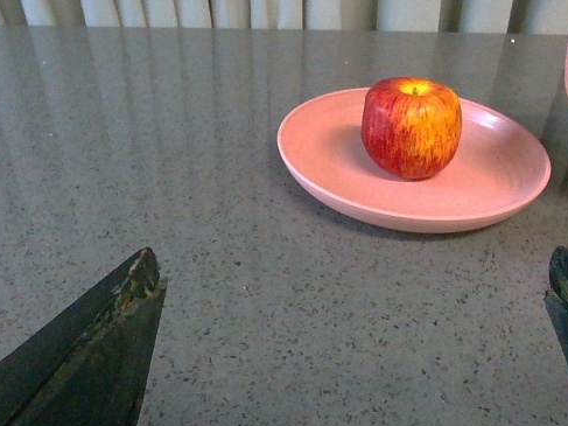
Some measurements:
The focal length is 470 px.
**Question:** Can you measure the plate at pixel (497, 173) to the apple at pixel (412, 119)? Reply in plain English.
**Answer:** A string stretched from the plate at pixel (497, 173) to the apple at pixel (412, 119) would measure 0.094 metres.

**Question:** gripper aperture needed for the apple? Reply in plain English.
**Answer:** A gripper closing on the apple needs an opening of about 0.065 metres.

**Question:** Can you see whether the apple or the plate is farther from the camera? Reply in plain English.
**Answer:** Of the apple and the plate, the one with the larger depth is the plate.

